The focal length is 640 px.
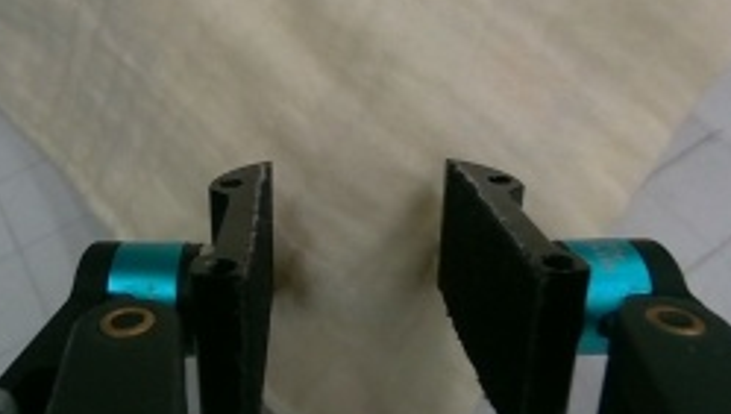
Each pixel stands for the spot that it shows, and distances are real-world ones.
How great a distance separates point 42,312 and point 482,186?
87mm

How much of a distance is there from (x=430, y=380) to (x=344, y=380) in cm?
1.5

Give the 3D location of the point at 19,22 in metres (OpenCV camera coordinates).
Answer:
(-0.089, -0.048, 0.153)

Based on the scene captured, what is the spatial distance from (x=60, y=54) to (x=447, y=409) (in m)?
0.122

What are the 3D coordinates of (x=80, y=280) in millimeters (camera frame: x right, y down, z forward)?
(-35, 9, 76)

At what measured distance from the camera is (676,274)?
8.1 centimetres

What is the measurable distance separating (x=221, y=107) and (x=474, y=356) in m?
0.082

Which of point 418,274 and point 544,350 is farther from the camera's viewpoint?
point 418,274

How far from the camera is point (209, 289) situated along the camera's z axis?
69mm

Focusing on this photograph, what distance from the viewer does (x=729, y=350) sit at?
0.219 ft

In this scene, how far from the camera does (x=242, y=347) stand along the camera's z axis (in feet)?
0.229

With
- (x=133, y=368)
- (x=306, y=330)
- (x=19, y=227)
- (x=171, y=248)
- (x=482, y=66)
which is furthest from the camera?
(x=482, y=66)

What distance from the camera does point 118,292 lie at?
7.4cm

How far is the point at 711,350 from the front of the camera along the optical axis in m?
0.067

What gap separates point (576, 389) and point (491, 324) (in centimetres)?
3.7

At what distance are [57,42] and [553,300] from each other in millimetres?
136

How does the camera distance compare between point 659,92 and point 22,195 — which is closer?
point 22,195

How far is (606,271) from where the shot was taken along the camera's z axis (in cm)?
8.0

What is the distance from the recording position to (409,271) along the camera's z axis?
0.361 feet

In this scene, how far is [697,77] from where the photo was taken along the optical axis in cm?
15.9

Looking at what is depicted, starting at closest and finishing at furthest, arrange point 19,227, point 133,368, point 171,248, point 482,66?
point 133,368, point 171,248, point 19,227, point 482,66

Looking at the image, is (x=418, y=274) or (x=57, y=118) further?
(x=57, y=118)

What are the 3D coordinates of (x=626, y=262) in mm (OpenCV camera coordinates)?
(31, 7, 81)
